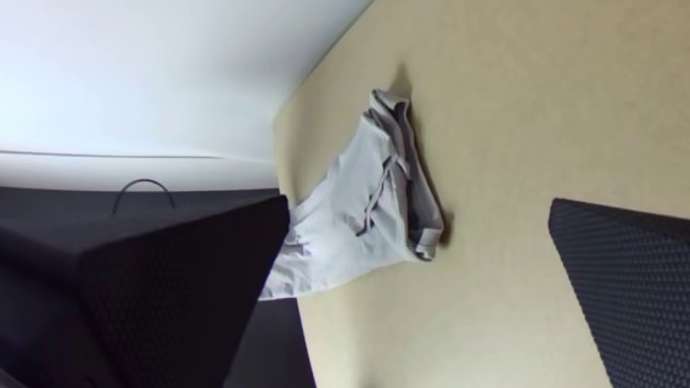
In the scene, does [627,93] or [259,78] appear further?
[259,78]

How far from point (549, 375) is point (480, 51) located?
1.037 feet

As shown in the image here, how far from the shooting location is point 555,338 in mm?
317

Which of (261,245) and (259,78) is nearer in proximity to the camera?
(261,245)

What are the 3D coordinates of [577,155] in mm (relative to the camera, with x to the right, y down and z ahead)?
(175, -24, 282)

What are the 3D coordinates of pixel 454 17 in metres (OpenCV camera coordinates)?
(0.111, -0.180, 0.392)

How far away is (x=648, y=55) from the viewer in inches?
8.42

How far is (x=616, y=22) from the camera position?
0.231 meters

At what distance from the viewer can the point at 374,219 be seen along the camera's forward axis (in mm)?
551

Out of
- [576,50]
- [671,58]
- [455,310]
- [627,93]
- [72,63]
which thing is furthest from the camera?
[72,63]

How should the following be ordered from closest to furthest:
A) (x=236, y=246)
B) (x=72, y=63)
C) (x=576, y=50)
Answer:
(x=236, y=246) → (x=576, y=50) → (x=72, y=63)

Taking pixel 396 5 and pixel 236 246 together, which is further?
pixel 396 5

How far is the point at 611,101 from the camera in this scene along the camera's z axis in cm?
24.8

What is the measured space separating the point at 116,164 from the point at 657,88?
1483 mm

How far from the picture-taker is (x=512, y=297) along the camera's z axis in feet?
1.183

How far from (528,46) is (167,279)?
33.4 centimetres

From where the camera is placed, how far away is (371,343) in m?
0.635

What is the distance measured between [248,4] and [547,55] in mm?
435

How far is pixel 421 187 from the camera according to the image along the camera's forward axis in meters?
0.463

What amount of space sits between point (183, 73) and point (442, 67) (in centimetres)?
53.2

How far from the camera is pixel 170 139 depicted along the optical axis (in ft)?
3.573

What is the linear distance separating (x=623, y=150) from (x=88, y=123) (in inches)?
42.28

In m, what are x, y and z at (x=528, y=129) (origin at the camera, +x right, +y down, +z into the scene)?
(0.153, -0.051, 0.323)
